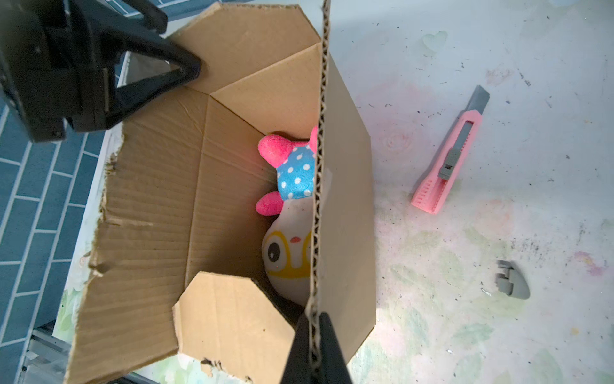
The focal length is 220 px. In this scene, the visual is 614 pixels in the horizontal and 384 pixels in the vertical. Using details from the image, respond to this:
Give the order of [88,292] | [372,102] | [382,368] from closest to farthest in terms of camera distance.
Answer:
[88,292]
[382,368]
[372,102]

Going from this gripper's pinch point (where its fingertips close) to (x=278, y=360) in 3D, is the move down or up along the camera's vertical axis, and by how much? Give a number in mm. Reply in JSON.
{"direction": "down", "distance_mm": 47}

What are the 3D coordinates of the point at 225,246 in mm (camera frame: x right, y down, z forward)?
(-93, 46, 233)

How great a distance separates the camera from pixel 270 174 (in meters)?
0.30

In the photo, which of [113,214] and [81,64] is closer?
[81,64]

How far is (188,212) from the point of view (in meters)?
0.20

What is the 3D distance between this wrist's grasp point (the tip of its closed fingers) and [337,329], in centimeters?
2.9

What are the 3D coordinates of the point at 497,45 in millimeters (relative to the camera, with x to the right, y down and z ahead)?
(260, -207, 305)

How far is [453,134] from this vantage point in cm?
29.4

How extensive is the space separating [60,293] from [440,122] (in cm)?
87.4

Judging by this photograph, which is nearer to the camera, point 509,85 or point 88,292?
point 88,292

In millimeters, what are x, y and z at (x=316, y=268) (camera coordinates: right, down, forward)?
(2, 25, 87)

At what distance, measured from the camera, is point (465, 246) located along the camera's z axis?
273 mm

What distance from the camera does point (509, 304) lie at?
25.0 centimetres

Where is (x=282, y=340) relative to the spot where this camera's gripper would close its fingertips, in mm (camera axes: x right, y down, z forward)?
(-18, 33, 44)

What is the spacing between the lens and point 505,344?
9.65 inches

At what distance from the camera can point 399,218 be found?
0.988 ft

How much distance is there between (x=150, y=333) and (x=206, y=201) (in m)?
0.11

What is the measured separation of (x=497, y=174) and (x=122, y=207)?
396 millimetres

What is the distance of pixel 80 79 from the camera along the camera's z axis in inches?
4.42

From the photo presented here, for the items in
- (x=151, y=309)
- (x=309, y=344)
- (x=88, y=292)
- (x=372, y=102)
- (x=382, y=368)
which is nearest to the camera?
(x=309, y=344)

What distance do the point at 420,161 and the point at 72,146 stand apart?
774 millimetres

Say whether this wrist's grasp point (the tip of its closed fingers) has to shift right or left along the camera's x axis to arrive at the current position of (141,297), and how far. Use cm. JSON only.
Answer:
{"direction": "left", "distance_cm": 13.0}

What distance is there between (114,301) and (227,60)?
0.616 ft

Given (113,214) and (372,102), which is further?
(372,102)

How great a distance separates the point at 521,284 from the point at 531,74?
10.06 inches

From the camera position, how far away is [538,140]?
271 mm
